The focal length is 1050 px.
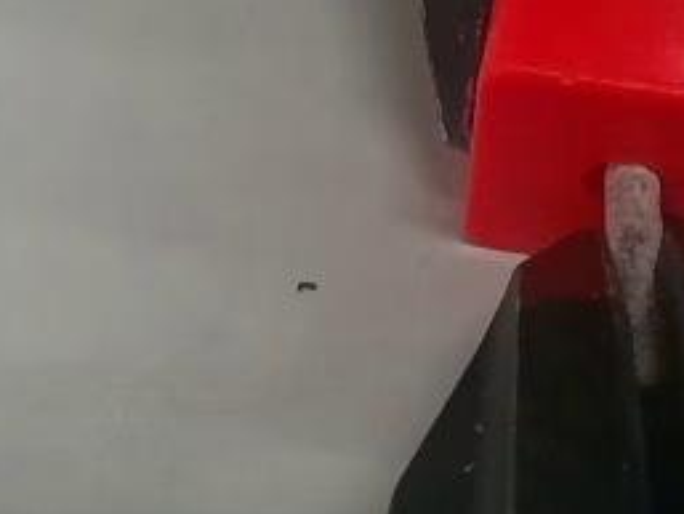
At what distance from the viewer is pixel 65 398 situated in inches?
4.46

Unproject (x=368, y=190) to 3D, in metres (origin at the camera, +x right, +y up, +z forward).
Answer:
(0.003, 0.008, 0.124)

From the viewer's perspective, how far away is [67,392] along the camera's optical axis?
114 mm

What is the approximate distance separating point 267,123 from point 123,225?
20 mm

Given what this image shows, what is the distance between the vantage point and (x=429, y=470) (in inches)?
2.77

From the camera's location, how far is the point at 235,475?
10.8 cm

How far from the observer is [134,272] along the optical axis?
0.393ft

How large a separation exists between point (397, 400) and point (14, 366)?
0.128 feet

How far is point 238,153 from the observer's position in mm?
127

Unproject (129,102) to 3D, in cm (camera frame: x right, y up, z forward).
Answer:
(-2.5, 1.9, 13.1)

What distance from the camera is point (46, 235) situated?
123mm

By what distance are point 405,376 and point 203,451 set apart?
0.070 feet

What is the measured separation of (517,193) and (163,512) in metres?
0.047

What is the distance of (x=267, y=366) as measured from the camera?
0.114 m

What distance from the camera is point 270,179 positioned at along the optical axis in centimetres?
12.5

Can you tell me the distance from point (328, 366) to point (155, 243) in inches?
0.95

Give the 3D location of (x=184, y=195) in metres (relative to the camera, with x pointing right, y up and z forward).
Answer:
(-0.017, 0.007, 0.124)
